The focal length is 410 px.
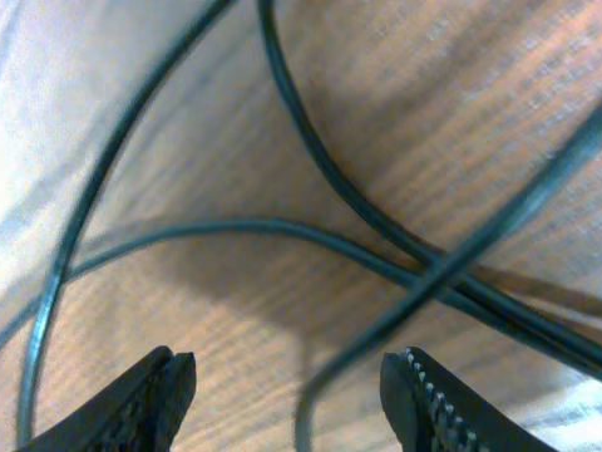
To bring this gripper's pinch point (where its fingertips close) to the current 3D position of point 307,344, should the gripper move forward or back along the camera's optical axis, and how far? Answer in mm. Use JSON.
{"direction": "forward", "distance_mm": 34}

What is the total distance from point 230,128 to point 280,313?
0.200ft

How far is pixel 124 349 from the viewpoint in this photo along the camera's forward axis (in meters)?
0.167

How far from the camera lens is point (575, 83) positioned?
0.090 metres

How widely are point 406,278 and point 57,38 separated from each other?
15.7 cm

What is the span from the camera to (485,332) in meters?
0.106

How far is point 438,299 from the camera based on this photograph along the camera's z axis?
110mm

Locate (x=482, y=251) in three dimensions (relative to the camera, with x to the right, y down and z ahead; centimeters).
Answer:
(4.6, 0.6, 10.4)

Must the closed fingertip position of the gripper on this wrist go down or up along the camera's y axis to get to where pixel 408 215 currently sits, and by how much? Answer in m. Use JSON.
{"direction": "up", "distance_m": 0.037}

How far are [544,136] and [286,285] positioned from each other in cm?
8.0

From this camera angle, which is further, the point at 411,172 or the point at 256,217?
the point at 256,217

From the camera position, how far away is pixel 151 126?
0.141 m

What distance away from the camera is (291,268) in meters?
0.128

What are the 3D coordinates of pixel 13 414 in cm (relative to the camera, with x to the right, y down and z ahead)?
(-15.6, 10.3, 21.4)

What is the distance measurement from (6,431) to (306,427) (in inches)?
7.61

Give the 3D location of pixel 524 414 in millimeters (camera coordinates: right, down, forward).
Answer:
(58, 49, 106)

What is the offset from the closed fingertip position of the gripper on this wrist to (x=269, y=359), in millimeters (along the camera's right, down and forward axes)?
(-7, 11, 42)

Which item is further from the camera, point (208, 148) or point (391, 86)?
point (208, 148)

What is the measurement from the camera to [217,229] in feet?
0.448

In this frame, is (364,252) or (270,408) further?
(270,408)

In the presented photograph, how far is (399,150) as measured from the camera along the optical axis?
0.355ft

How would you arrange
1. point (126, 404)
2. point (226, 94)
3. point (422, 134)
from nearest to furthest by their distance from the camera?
point (126, 404), point (422, 134), point (226, 94)

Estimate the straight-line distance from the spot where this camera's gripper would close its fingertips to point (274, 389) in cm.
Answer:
4.8

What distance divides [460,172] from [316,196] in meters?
0.040

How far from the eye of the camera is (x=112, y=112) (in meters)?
0.148

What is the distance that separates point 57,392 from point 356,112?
0.631 feet

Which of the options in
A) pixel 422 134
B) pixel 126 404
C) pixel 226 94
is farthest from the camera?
pixel 226 94
